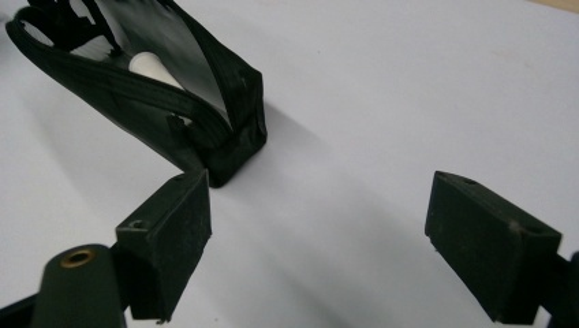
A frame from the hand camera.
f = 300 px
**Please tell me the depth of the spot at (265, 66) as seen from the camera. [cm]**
26.0 centimeters

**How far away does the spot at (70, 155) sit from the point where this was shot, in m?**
0.222 meters

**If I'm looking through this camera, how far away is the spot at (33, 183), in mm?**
211 millimeters

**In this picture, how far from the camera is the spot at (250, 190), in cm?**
19.5 centimeters

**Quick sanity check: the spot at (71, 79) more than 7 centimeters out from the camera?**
yes

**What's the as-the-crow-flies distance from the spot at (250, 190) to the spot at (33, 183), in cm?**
15.8 centimeters

